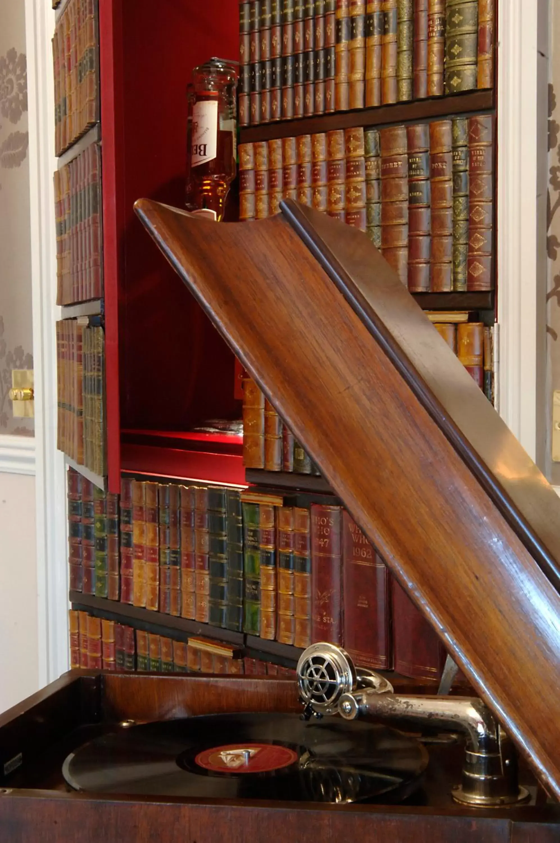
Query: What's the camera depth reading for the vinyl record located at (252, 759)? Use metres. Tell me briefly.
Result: I'd say 1.15 m.
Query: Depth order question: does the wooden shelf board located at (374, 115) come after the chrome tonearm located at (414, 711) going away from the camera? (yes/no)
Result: yes
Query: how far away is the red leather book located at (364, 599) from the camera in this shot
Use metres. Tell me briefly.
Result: That's 1.68 m.
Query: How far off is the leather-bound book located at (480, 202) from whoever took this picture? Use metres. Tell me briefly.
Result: That's 1.60 m.
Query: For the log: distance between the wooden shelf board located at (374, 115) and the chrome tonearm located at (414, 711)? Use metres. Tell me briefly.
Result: Close to 0.83 m.
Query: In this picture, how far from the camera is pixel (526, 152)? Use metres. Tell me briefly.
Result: It's roughly 1.58 m from the lens.
